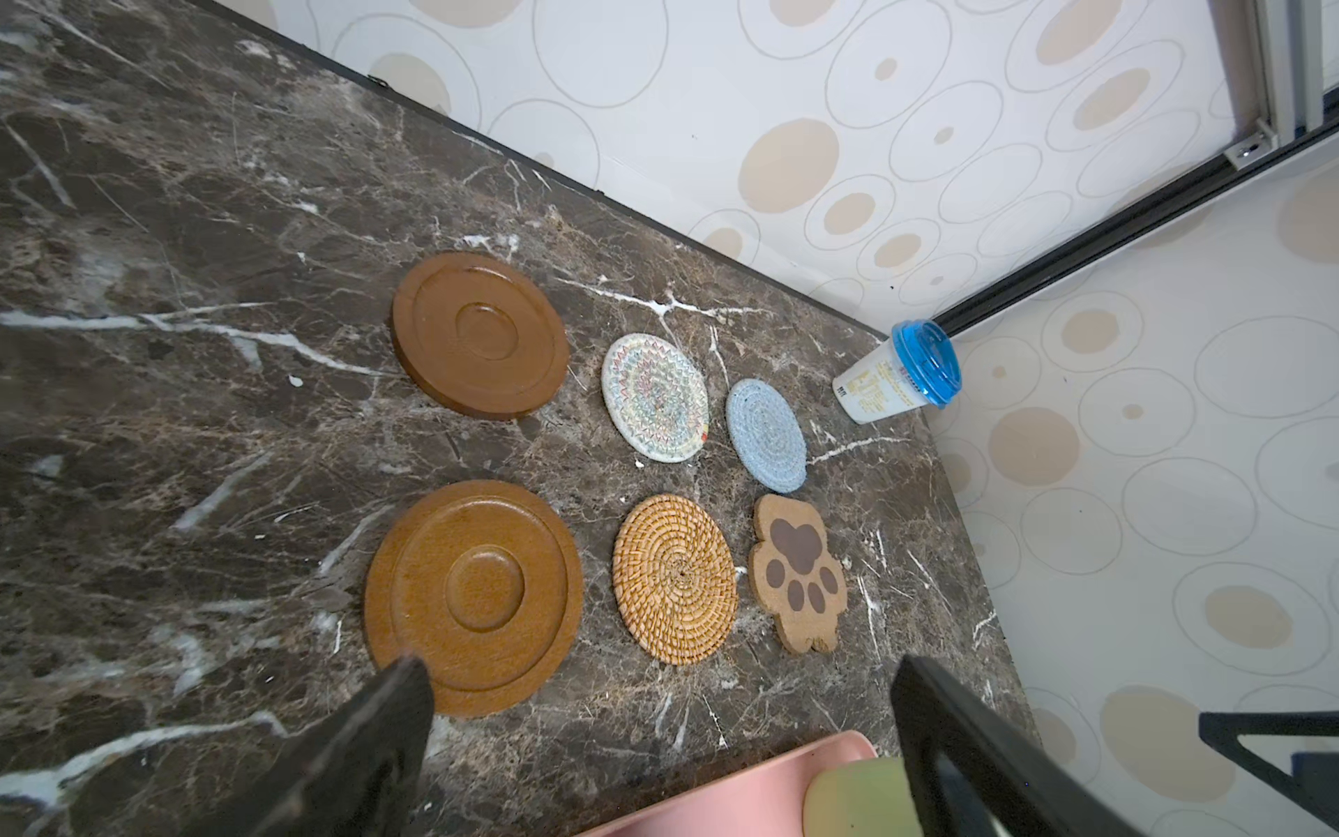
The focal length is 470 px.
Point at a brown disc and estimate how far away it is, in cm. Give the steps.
Location: (471, 600)
Endpoints: (391, 529), (561, 661)
Size in pixels = sqrt((561 - 391)^2 + (661 - 529)^2) = 215 px
Real size: about 10.8 cm
Distance = focal length * real size / size in pixels = 470 * 10.8 / 215 = 23.6 cm
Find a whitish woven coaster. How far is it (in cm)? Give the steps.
Location: (653, 385)
Endpoints: (613, 344), (697, 450)
Size in pixels = sqrt((697 - 613)^2 + (450 - 344)^2) = 135 px
Real size: about 10.3 cm
Distance = focal length * real size / size in pixels = 470 * 10.3 / 135 = 35.9 cm
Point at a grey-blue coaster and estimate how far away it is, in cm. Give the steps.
Location: (760, 420)
Endpoints: (739, 382), (794, 490)
Size in pixels = sqrt((794 - 739)^2 + (490 - 382)^2) = 121 px
Real size: about 10.8 cm
Distance = focal length * real size / size in pixels = 470 * 10.8 / 121 = 42.0 cm
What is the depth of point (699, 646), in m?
0.316
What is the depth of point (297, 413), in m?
0.233
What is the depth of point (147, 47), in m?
0.254
